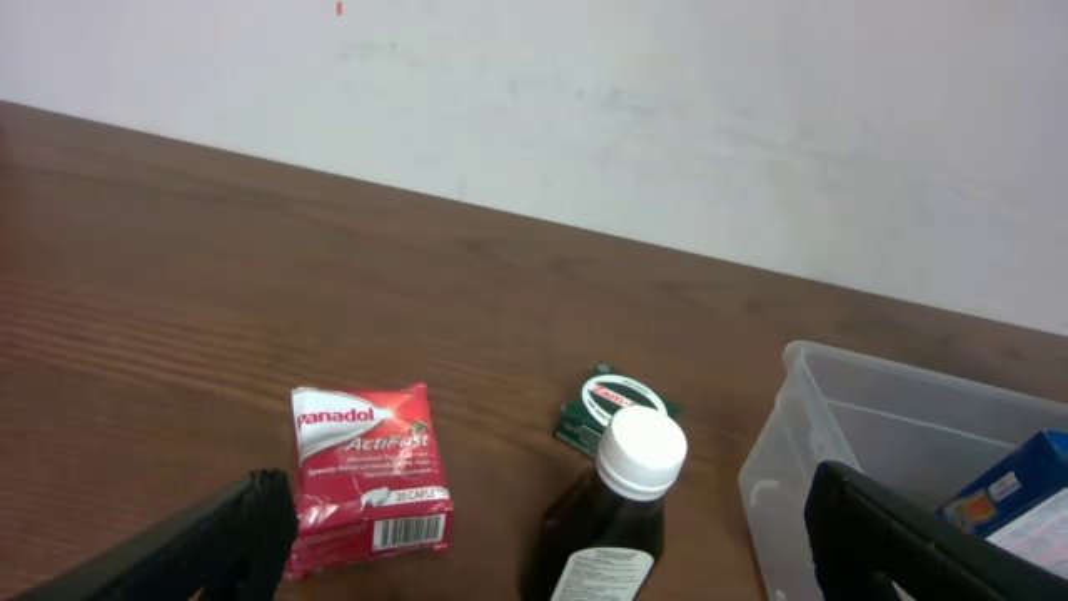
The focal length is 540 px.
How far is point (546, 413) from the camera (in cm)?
35.8
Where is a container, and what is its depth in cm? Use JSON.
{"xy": [913, 424], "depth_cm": 31.4}
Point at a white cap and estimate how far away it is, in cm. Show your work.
Position in the image: (643, 441)
Opposite edges: (621, 492), (661, 412)
Apparent size = sqrt((661 - 621)**2 + (492 - 412)**2) = 89 px
Physical size ~ 3.3 cm
Depth = focal length * physical size / apparent size = 540 * 3.3 / 89 = 20.0 cm
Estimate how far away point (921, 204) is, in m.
0.597
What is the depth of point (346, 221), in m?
0.511
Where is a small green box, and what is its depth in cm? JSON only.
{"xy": [613, 391], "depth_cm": 34.9}
